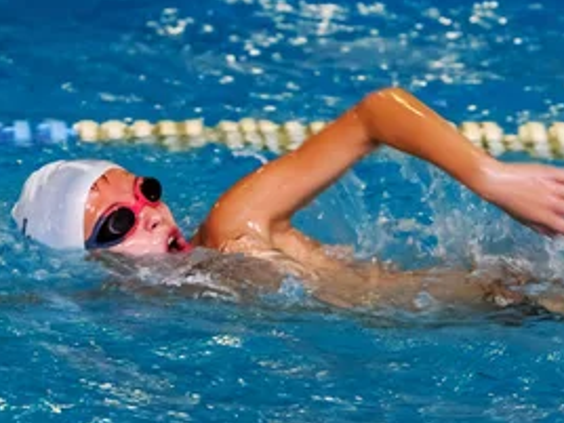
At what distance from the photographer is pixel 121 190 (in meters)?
9.20

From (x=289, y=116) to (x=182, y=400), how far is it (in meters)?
4.22

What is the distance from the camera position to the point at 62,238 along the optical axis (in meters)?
9.19

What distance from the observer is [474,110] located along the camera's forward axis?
12.3 m

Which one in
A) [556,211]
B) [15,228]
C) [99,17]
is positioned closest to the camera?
[556,211]

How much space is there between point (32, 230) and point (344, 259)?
0.75m

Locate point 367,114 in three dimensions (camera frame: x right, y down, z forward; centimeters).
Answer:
(19, -22, 880)

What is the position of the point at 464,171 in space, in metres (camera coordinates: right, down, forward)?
(0.39, -0.09, 8.38)

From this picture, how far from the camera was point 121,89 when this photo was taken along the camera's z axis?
12.7m

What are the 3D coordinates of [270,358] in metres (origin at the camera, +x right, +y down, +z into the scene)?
(-0.03, 0.32, 8.54)

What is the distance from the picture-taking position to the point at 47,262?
9498 millimetres

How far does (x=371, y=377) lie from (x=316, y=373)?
5.0 inches

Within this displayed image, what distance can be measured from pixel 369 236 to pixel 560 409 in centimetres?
215

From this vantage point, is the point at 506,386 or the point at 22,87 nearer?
the point at 506,386

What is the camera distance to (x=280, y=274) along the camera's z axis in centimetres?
906

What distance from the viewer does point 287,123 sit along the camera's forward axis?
12048mm

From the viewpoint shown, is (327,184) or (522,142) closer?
(327,184)

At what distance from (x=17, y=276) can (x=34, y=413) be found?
1.62 m

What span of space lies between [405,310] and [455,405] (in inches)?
35.0

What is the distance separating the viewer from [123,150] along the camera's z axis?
1176cm

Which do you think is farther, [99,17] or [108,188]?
[99,17]

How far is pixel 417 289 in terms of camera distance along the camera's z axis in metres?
9.04

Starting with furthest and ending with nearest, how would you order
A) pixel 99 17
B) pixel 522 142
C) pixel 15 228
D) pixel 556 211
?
1. pixel 99 17
2. pixel 522 142
3. pixel 15 228
4. pixel 556 211
